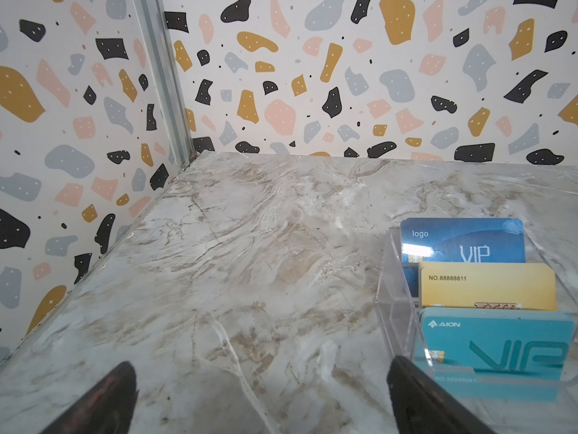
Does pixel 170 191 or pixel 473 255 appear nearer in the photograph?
pixel 473 255

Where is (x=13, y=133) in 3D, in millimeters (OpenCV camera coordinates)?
(-281, -80, 236)

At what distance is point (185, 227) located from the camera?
0.32 metres

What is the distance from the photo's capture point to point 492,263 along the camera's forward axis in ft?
0.64

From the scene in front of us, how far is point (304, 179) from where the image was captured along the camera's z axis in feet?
1.34

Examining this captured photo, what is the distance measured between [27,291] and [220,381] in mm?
250

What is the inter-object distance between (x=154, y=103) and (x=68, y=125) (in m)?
0.16

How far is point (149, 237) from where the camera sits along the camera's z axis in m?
0.30

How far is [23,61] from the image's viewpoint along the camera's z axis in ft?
0.79

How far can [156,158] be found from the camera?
1.470 ft

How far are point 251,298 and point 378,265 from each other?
0.13m

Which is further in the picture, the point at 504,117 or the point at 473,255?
the point at 504,117

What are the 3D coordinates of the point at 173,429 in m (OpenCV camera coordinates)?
(-0.077, 0.132, 0.158)

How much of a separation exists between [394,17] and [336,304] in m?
0.37

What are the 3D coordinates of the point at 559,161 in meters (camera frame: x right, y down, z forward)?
(0.423, -0.081, 0.461)

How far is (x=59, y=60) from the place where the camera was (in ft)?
0.91

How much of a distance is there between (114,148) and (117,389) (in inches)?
14.93

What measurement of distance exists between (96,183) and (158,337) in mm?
247

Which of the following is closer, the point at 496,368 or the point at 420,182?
the point at 496,368

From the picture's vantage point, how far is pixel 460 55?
0.40 metres

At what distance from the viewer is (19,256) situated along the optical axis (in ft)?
0.80

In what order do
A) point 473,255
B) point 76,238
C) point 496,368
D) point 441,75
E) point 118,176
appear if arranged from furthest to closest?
1. point 441,75
2. point 118,176
3. point 76,238
4. point 473,255
5. point 496,368

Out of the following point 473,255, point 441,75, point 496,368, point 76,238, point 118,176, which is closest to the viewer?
point 496,368
